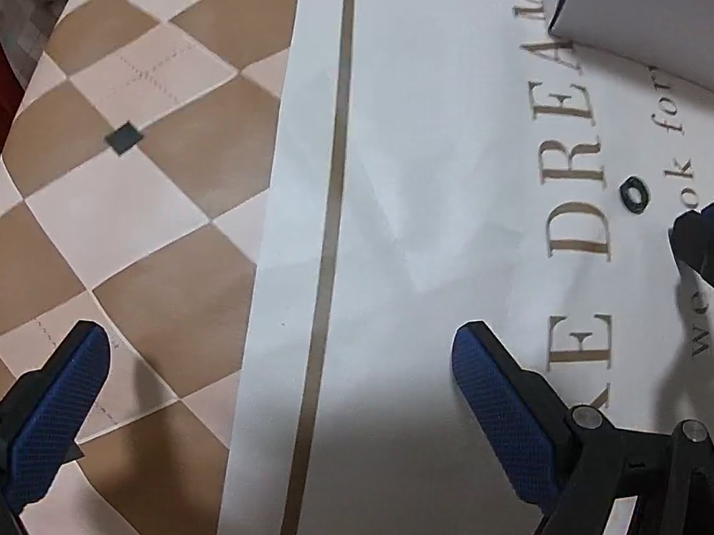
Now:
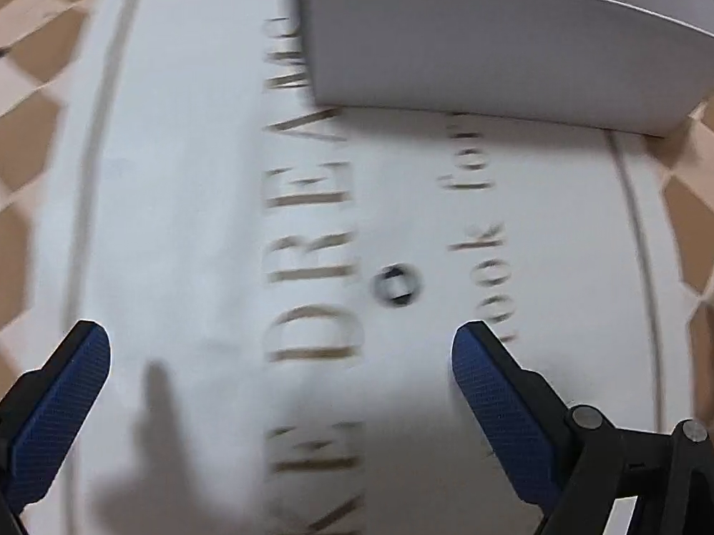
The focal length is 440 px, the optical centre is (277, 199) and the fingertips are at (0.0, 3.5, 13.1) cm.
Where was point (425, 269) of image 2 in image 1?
[649, 186]
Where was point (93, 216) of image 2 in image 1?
[353, 97]
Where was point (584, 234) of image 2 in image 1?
out of view
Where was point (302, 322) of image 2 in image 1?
[571, 216]
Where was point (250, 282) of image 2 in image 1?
[526, 176]
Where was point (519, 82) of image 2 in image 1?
[704, 50]
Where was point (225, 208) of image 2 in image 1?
[490, 109]
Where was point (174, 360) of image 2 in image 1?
[459, 243]
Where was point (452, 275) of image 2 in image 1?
[667, 195]
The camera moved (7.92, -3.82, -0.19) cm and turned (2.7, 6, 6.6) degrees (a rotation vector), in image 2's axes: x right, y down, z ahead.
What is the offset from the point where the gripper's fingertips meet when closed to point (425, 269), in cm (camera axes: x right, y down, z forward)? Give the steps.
In image 1: (649, 186)
Lens distortion: too large to triangulate
Depth by eye: about 14.1 cm
Right of the camera: about 5.0 cm
Down from the camera: about 2.3 cm
Offset = (right, down, depth) - fingertips = (5.0, 2.3, 14.1) - (0.0, 3.5, 13.1) = (5.0, -1.2, 1.0) cm
Between the fingers? no
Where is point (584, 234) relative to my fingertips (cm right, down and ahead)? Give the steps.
In image 1: out of view, so can't triangulate
Depth by eye: about 13.9 cm
Right of the camera: about 11.8 cm
Down from the camera: about 1.3 cm
Offset = (right, down, depth) - fingertips = (11.8, 1.3, 13.9) - (0.0, 3.5, 13.1) = (11.8, -2.2, 0.8) cm
Between the fingers? no
